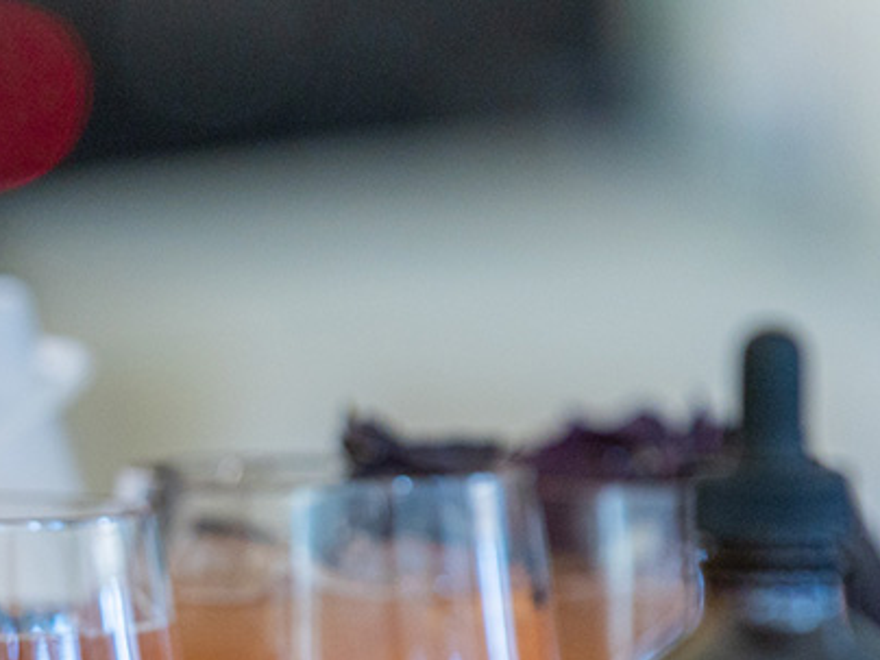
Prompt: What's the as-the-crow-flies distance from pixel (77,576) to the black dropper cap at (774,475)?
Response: 14.8 cm.

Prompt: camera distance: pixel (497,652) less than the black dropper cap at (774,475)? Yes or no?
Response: No.

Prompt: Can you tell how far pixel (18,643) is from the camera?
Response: 61.0 cm.

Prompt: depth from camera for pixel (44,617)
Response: 61.3 cm.

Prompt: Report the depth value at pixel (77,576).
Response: 61.9 cm.

